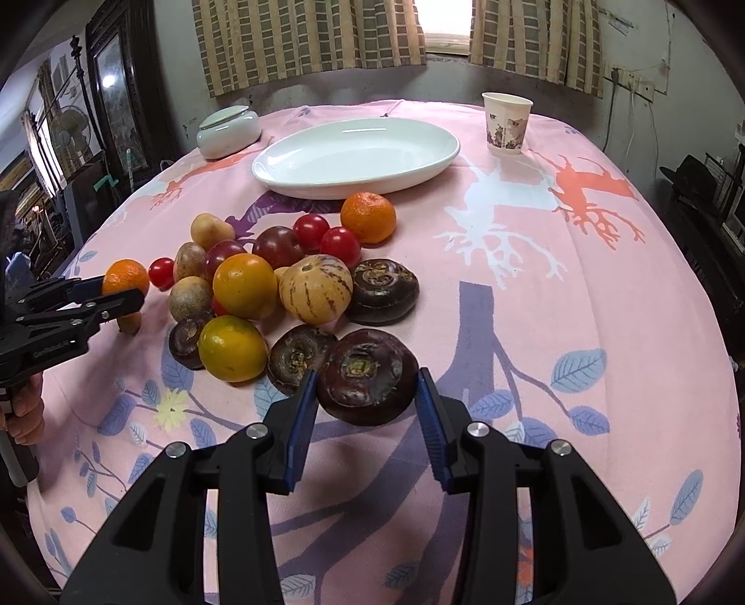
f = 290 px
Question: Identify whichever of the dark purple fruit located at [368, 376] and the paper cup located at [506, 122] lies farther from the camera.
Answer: That would be the paper cup.

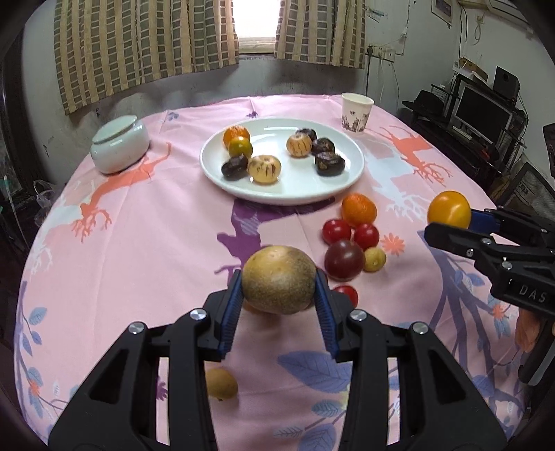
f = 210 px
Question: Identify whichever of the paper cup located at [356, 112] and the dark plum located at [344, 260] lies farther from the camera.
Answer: That would be the paper cup.

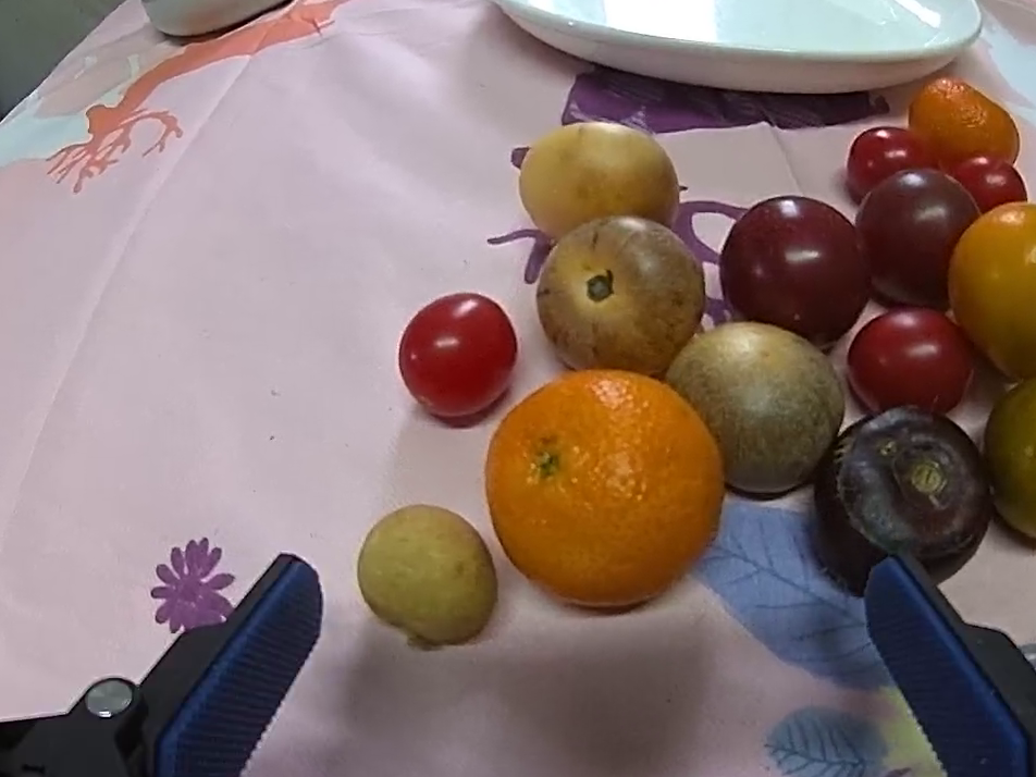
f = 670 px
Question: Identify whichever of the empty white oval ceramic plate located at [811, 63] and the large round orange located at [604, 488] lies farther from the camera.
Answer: That would be the empty white oval ceramic plate.

